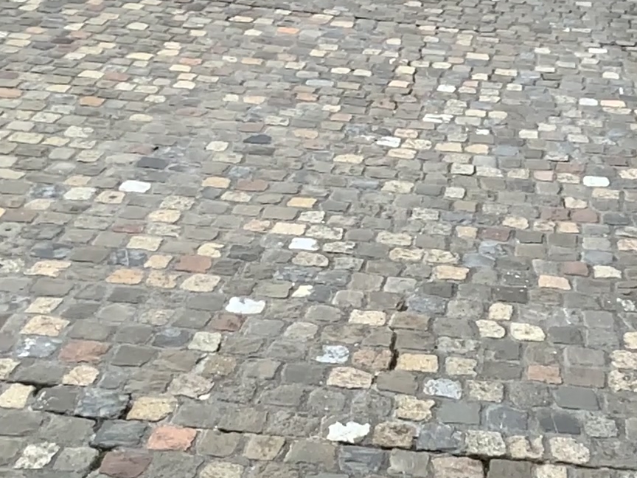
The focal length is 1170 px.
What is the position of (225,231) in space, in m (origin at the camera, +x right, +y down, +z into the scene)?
(-0.28, -0.03, 3.58)

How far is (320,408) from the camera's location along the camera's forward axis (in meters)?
2.69

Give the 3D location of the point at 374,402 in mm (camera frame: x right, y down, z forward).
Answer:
(131, 375, 2714)

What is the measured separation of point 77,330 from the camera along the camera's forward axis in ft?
9.82

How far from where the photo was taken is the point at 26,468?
8.07 feet

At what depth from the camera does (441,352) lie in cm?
293

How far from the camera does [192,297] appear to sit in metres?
3.18

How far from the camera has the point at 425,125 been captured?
444cm

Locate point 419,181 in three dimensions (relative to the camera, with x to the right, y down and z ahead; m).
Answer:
(0.34, -0.20, 3.97)

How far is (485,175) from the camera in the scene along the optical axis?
402cm

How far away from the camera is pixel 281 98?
4.69 metres

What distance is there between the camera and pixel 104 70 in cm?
494
